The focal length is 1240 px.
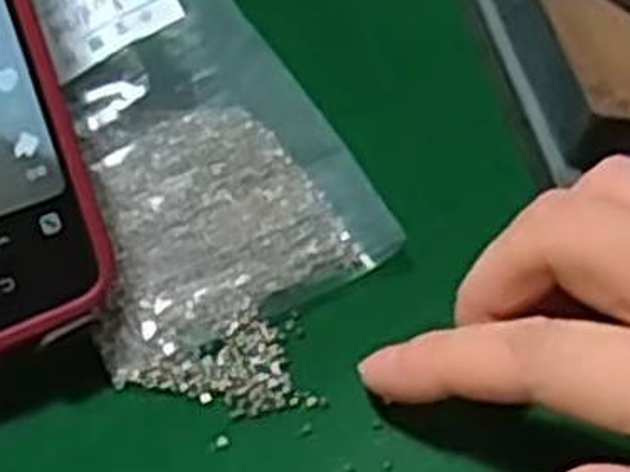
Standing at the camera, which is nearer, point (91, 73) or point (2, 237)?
point (2, 237)

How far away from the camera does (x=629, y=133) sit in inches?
11.98

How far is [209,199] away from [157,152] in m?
0.017

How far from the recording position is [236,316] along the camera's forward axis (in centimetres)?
29.6

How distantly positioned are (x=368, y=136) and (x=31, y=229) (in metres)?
0.104

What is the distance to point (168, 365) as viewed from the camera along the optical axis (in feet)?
0.940

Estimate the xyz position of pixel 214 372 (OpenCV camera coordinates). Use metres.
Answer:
(-0.024, 0.032, 0.288)

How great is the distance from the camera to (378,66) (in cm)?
34.6

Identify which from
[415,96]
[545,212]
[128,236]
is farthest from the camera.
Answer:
[415,96]

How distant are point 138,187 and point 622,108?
4.64 inches

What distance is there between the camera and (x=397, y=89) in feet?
1.121

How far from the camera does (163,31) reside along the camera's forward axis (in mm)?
307

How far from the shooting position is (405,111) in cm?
33.8

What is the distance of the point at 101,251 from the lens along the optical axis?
273 millimetres

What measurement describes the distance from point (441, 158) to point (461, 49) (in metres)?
0.036

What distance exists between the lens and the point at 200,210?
11.94 inches

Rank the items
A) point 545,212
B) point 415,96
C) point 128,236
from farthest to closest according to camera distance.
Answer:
point 415,96 → point 128,236 → point 545,212

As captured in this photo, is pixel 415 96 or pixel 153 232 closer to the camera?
pixel 153 232

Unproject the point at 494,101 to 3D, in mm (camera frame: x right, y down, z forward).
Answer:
(48, -36, 337)

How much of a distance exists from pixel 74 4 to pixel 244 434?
0.374ft

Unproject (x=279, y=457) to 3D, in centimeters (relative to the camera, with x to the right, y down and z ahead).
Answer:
(-0.8, 5.1, 28.1)

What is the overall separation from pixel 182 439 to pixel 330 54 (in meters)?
0.124
